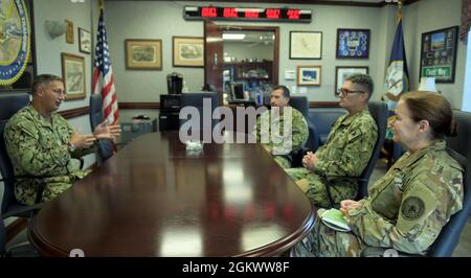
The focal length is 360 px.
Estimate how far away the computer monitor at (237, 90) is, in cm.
663.7
